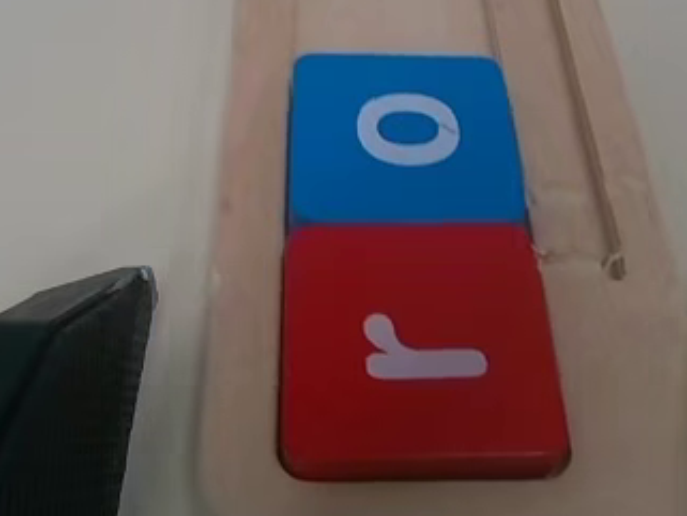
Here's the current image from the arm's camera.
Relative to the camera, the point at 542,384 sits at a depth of 9.7 cm.
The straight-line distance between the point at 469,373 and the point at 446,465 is 1.1 cm.
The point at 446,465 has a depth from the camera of 9.3 cm.
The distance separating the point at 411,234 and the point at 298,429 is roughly 2.9 cm.
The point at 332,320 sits 10.0 cm from the camera.
